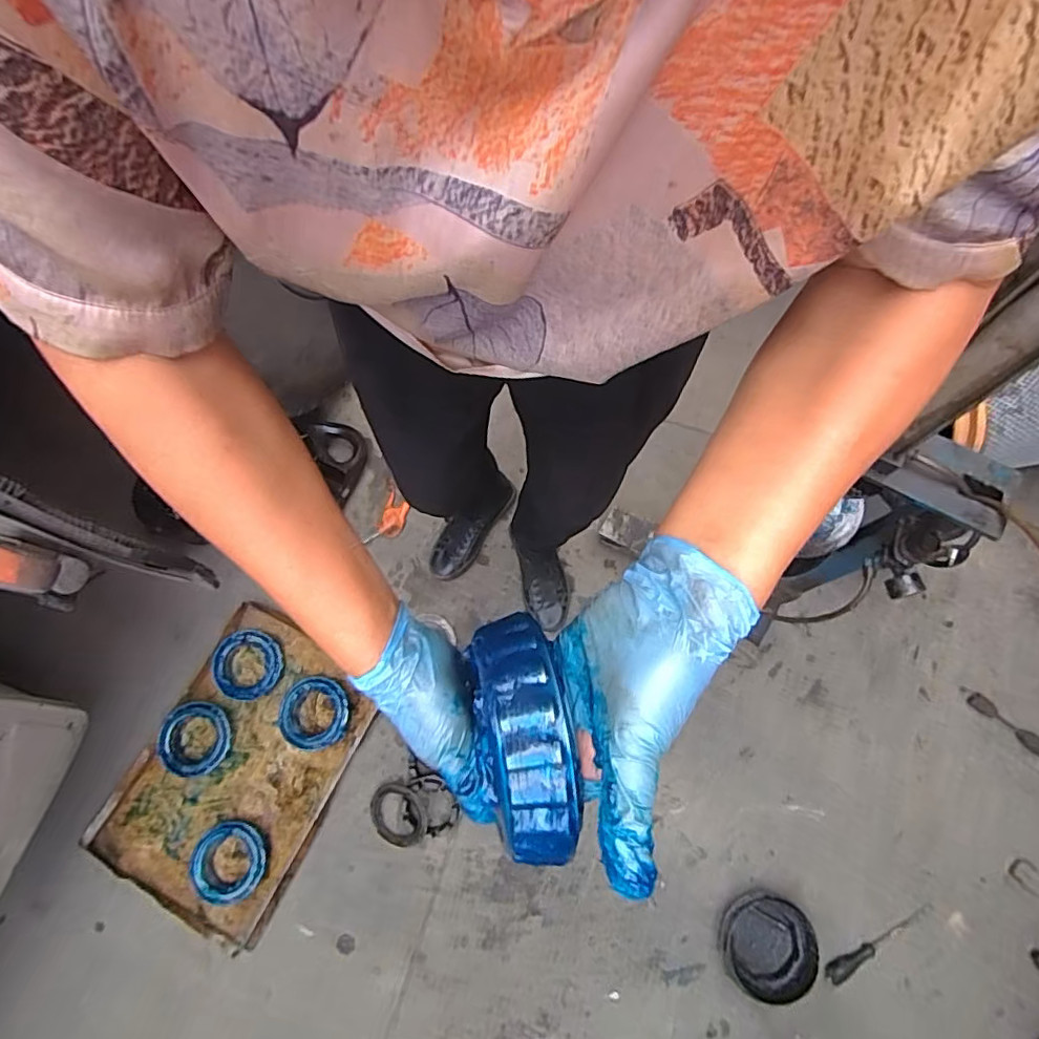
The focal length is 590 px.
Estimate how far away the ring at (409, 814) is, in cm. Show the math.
Edge pixels: (400, 779), (400, 848)
True size ≈ 13.3 cm
Size in the image = 848 - 779 = 69 px
Distance from the camera = focal length · true size / size in the image = 590 · 13.3 / 69 = 113.7 cm
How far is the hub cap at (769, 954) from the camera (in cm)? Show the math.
Edge pixels: (769, 890), (769, 1004)
True size ≈ 20.7 cm
Size in the image = 1004 - 890 = 114 px
Distance from the camera = focal length · true size / size in the image = 590 · 20.7 / 114 = 107.1 cm
